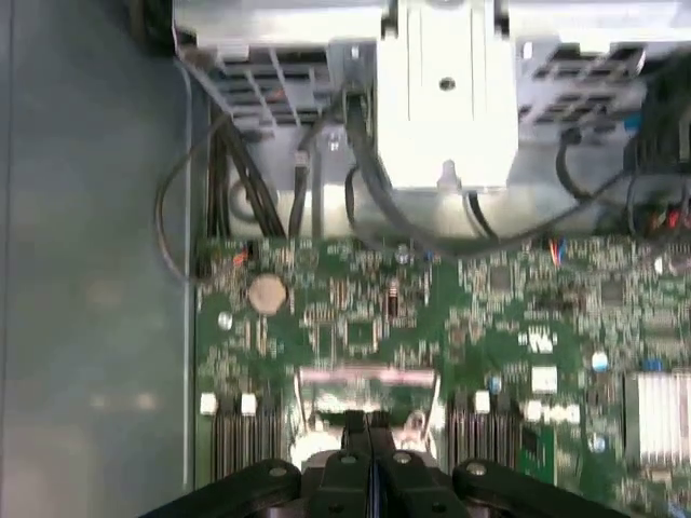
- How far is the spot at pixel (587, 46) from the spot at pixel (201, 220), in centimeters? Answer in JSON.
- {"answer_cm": 19.6}
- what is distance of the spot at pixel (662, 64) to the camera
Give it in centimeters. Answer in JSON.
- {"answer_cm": 16.6}
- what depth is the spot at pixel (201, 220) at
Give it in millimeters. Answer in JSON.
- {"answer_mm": 239}
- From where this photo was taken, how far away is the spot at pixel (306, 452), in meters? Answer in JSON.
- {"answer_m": 0.221}
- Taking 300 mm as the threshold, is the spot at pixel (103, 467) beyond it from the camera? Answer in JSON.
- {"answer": false}
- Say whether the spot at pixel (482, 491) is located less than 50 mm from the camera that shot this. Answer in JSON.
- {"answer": false}
